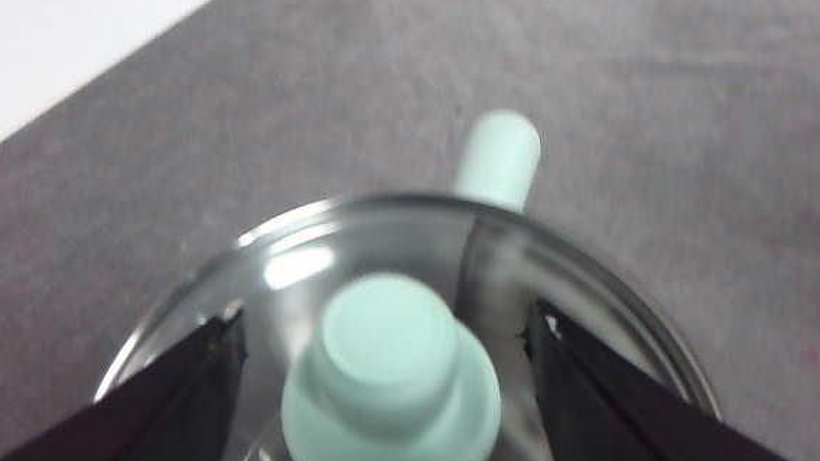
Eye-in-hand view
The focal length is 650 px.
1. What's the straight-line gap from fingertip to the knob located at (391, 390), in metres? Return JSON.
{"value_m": 0.017}
